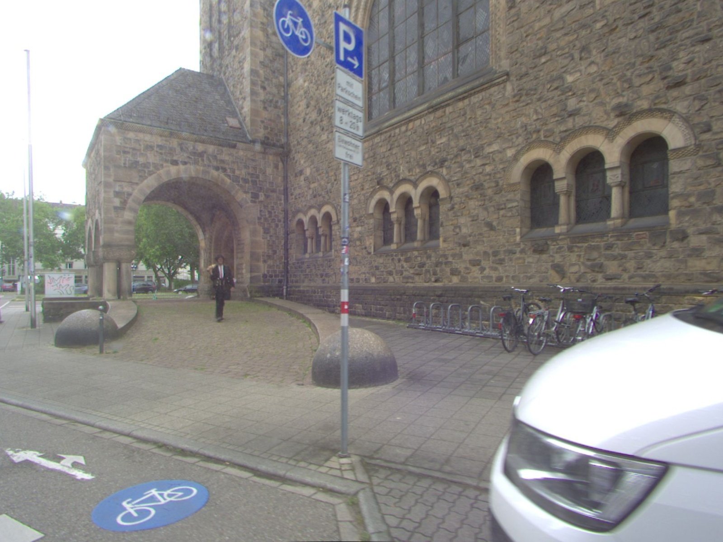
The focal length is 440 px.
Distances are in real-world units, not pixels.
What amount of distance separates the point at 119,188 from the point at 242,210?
4651mm

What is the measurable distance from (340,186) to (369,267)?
11.0ft

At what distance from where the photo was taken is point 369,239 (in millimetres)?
14583

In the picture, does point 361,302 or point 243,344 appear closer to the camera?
point 243,344

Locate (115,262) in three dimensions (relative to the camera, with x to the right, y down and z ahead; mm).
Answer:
(-8696, -286, 15312)

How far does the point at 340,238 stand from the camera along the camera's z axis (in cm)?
1593

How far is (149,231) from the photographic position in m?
61.5

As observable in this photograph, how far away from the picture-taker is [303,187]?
59.7 ft

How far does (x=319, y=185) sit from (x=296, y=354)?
1001cm

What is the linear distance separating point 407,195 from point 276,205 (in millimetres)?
7449

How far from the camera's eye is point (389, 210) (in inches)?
578

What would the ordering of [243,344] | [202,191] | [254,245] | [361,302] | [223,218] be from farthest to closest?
1. [223,218]
2. [202,191]
3. [254,245]
4. [361,302]
5. [243,344]

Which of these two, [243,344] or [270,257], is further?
[270,257]

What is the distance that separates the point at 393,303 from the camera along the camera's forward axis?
13435 millimetres

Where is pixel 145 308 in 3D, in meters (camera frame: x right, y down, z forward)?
(-7.33, 1.22, 14.68)

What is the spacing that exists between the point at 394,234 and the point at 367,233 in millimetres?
955

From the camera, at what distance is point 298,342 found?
9589 millimetres

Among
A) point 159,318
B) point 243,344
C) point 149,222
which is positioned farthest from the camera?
point 149,222

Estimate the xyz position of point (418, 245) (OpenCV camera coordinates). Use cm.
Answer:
(163, -69, 1291)

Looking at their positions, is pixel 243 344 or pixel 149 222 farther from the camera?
pixel 149 222

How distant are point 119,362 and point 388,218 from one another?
9.07 m

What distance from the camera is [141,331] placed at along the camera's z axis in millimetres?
10855

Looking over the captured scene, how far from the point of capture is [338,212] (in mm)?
16089
